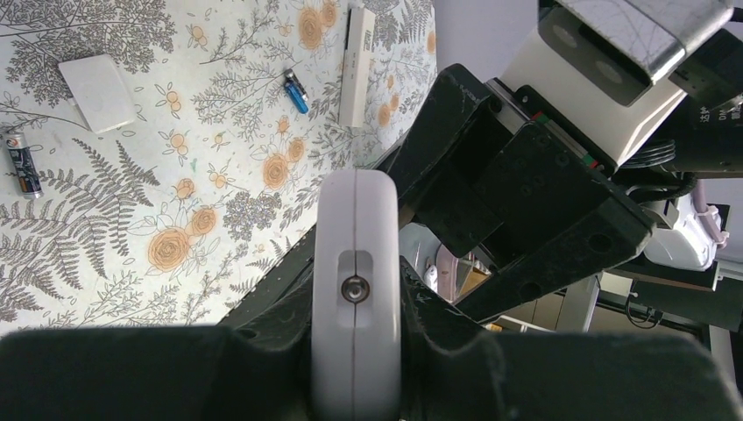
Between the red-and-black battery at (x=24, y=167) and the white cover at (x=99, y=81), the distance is 8 centimetres.
